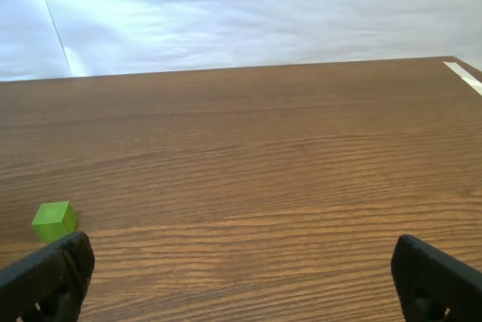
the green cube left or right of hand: left
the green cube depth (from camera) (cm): 28.6
